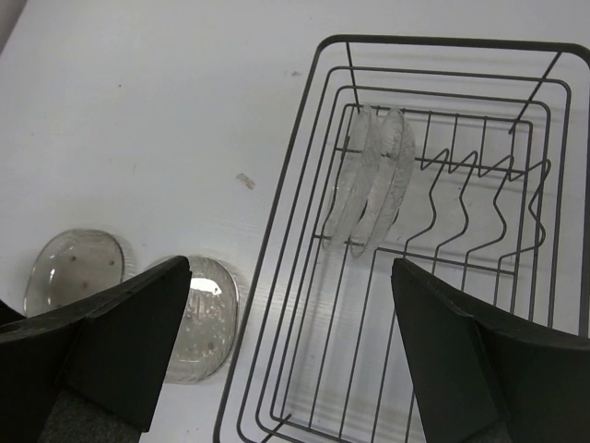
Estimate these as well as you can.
please estimate depth for point (385, 369)
(Unit: inches) Leave out the unit.
Answer: 14.4
how far behind point (266, 259), depth-wise, is point (52, 243), in inches? Leave out the unit.
Answer: 2.8
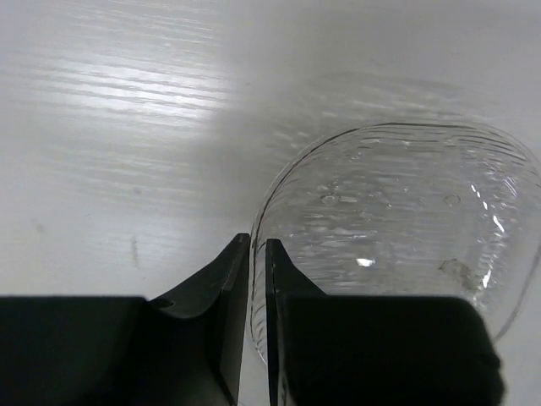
please estimate depth for point (28, 77)
(Unit: inches) Leave out the unit.
Answer: 5.4
